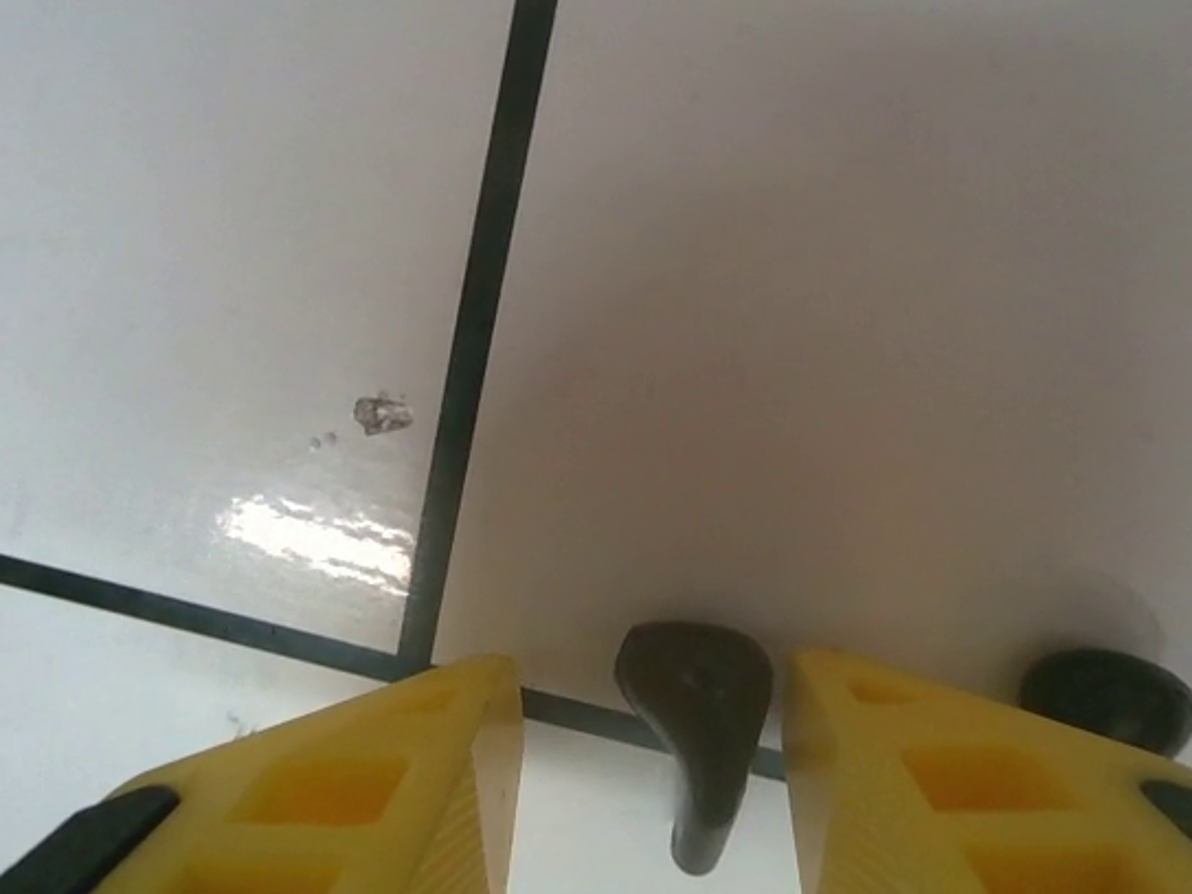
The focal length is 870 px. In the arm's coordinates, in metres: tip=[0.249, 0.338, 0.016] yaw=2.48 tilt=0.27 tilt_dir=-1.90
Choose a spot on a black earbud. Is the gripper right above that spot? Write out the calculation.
Black earbud: pixel (694, 719)
Where the gripper would land: (650, 696)
Offset right in the picture ≈ 0.006 m
Offset up in the picture ≈ 0.001 m
Picture right, in the arm's axes = (cos(yaw), sin(yaw)) = (cos(2.48), sin(2.48)) = (-0.789, 0.614)
Picture up, in the arm's axes = (-sin(yaw), cos(yaw)) = (-0.614, -0.789)
Move = offset right · picture right + offset up · picture up = 0.006 · (-0.789, 0.614) + 0.001 · (-0.614, -0.789) = (-0.005, 0.003) m
New position = tip + move = (0.249, 0.338) + (-0.005, 0.003) = (0.244, 0.341) m
Length of the move = √((-0.005)² + 0.003²) = 0.006 m
Lined up (within 0.02 m)? 0.006 < 0.02, so yes
